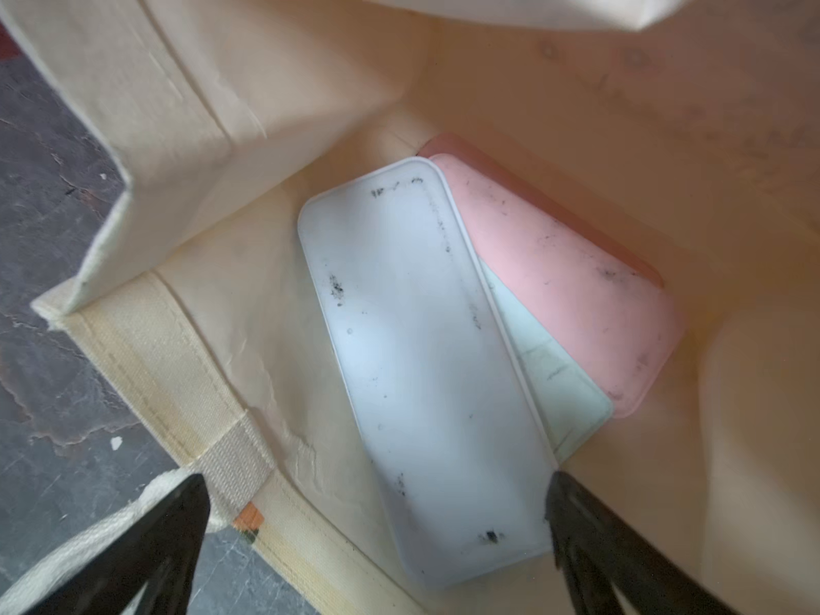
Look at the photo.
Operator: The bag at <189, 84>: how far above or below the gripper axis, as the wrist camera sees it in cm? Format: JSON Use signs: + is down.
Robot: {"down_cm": -9.5}
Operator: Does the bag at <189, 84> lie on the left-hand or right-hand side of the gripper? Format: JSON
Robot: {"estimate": "left"}
